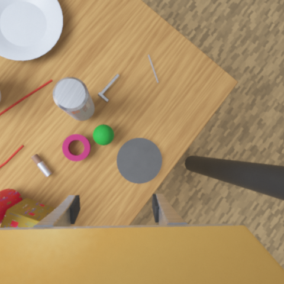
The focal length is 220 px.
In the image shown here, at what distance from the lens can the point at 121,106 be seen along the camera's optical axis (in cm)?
46.9

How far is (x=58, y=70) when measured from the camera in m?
0.452

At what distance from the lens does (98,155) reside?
1.511ft

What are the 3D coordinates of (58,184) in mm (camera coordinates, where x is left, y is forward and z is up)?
(173, 448, -88)

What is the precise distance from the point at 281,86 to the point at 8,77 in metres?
1.446

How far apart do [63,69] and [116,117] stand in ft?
0.491

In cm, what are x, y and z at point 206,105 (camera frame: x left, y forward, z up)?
(-14.2, 49.6, 8.1)

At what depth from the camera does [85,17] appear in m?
0.462

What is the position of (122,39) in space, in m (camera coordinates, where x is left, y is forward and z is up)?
(0.044, 0.472, 0.222)

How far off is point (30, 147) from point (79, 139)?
0.344 feet

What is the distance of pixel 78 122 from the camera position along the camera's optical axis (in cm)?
45.6

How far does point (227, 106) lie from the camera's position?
1299mm

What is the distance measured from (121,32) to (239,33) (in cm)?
111.7

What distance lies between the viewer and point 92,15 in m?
0.464

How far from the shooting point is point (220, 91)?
50.2 centimetres

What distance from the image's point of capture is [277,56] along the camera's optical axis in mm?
1348

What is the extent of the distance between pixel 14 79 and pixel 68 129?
15.0 cm
